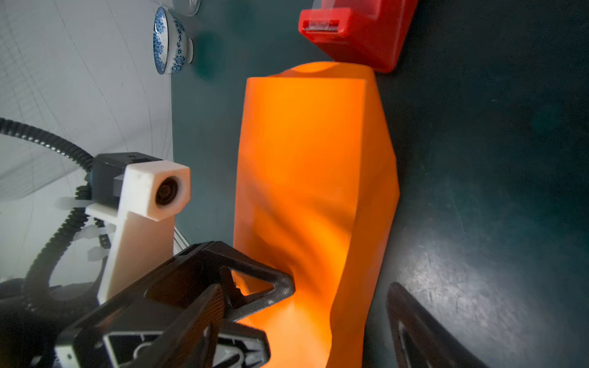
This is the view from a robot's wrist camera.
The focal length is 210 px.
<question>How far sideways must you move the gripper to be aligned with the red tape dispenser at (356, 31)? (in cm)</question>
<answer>right 3.6 cm</answer>
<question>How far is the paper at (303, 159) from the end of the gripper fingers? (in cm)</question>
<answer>roughly 7.5 cm</answer>
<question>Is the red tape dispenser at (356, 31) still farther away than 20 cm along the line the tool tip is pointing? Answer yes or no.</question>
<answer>no</answer>
